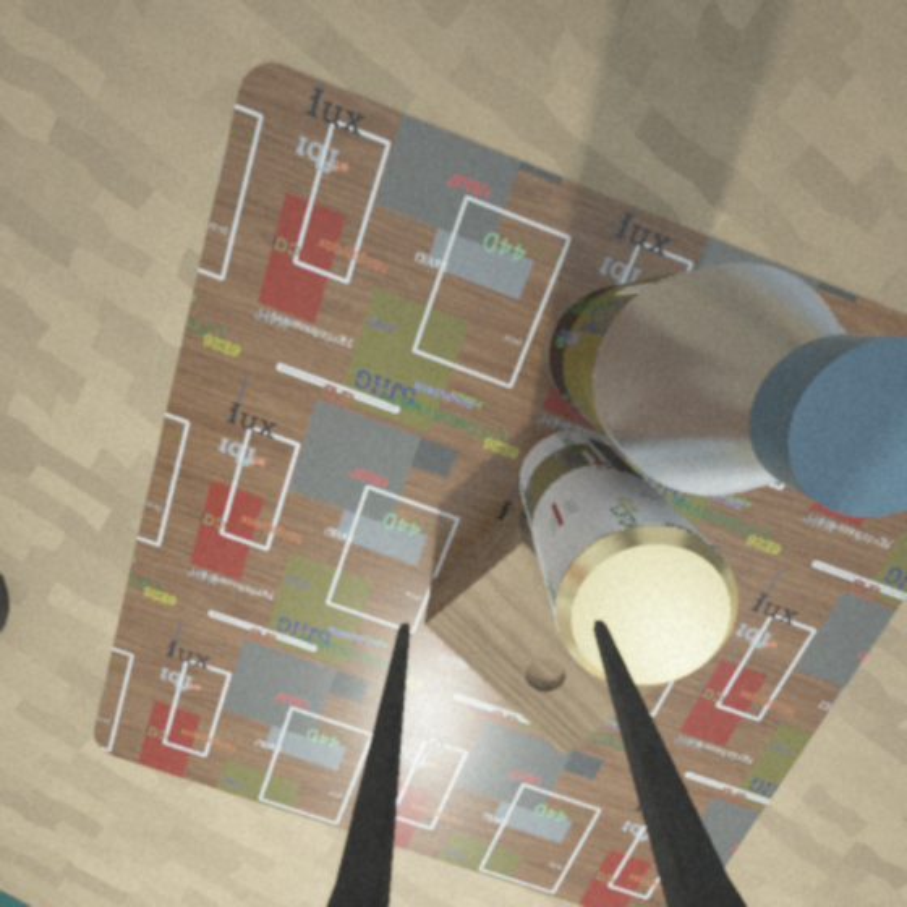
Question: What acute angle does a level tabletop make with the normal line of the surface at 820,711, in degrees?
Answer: 88

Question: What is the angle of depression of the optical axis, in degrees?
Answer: 75

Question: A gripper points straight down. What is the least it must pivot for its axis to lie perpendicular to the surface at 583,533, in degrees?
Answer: 90

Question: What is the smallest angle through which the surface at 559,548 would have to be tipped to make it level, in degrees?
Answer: 90

